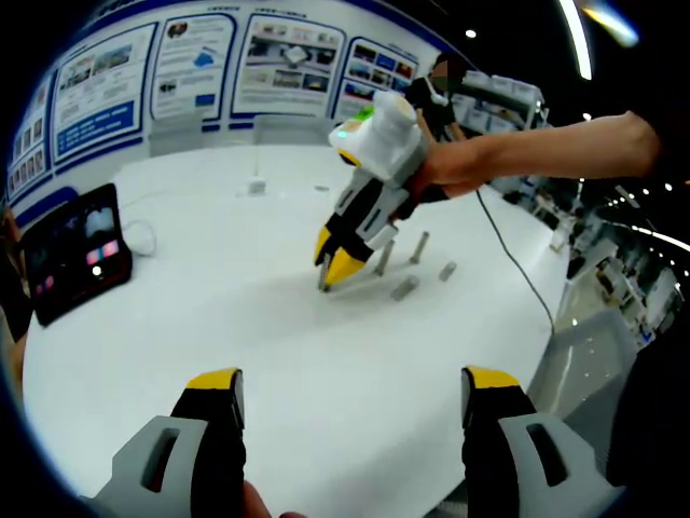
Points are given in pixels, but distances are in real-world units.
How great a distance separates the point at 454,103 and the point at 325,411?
10.317ft

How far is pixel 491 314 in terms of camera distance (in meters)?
0.319

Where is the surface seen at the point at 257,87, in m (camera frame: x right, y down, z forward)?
(-0.788, -1.519, 1.419)

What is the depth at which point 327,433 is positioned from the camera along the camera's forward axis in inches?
6.09

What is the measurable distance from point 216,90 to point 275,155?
55.49 inches

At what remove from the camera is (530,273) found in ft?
1.585

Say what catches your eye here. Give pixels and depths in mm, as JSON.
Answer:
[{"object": "spring", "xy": [406, 287], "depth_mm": 311}]

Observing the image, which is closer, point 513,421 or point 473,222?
point 513,421

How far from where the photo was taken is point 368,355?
0.744 ft

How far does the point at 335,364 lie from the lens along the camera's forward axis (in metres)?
0.212

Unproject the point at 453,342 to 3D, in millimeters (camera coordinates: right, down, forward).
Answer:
(135, 101, 261)

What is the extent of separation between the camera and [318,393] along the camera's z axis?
184mm

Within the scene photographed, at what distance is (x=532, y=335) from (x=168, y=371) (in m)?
0.520

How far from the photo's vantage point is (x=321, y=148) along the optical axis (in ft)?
3.321

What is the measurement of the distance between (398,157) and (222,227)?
1.021ft

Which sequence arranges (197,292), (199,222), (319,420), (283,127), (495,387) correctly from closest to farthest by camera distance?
1. (495,387)
2. (319,420)
3. (197,292)
4. (199,222)
5. (283,127)

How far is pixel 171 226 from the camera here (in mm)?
316
